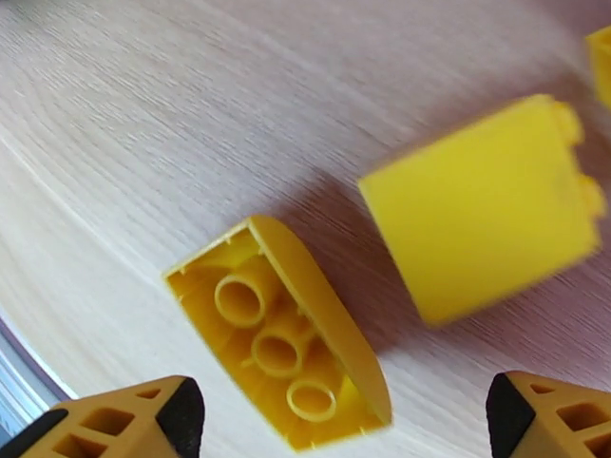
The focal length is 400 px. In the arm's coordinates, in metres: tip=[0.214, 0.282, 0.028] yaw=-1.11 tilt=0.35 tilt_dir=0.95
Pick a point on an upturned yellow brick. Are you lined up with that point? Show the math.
Upturned yellow brick: pixel (279, 334)
Where the gripper would land: (349, 392)
Error right in the picture ≈ -0.016 m
Error up in the picture ≈ 0.017 m
Picture right, in the arm's axes = (cos(yaw), sin(yaw)) = (cos(-1.11), sin(-1.11)) = (0.445, -0.896)
Picture up, in the arm's axes = (-sin(yaw), cos(yaw)) = (0.896, 0.445)
Move = error right × picture right + error up × picture up = -0.016 × (0.445, -0.896) + 0.017 × (0.896, 0.445) = (0.008, 0.022) m
New position = tip + move = (0.214, 0.282) + (0.008, 0.022) = (0.222, 0.304) m
Distance to move = √(0.008² + 0.022²) = 0.023 m
Lined up (within 0.02 m)? 0.023 ≥ 0.02, so no
